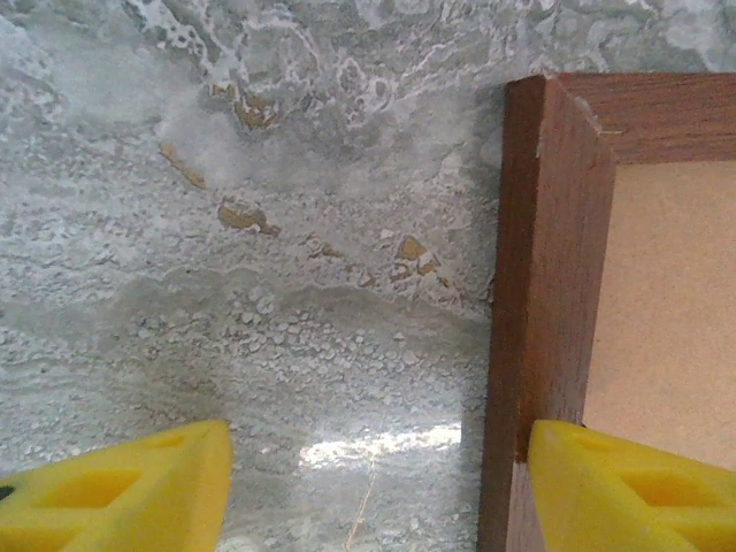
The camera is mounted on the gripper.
the board located at column 673, row 311 fingertip range	7.4 cm
